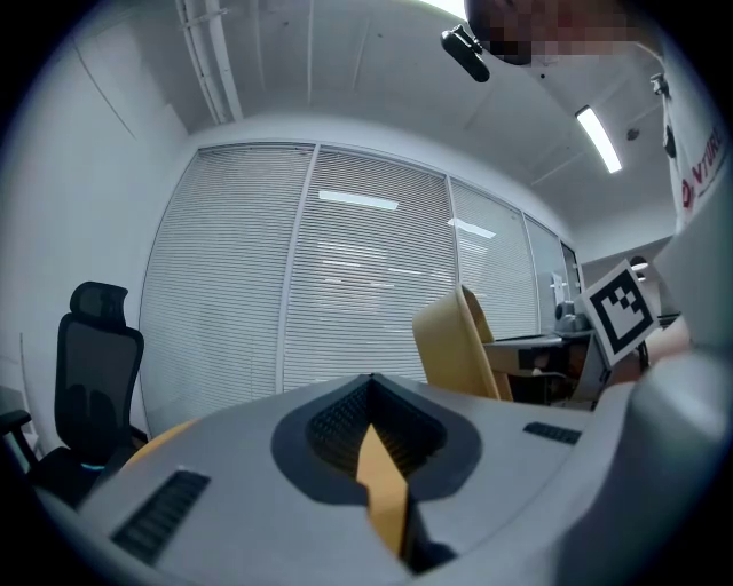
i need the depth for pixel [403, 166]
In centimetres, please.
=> 108.7 cm.
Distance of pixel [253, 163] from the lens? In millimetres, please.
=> 850 mm.
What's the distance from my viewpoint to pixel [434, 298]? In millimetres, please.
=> 990 mm.
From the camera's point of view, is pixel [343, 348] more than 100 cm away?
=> No.
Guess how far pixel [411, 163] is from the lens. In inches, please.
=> 42.6 in.
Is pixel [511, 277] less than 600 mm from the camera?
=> No.
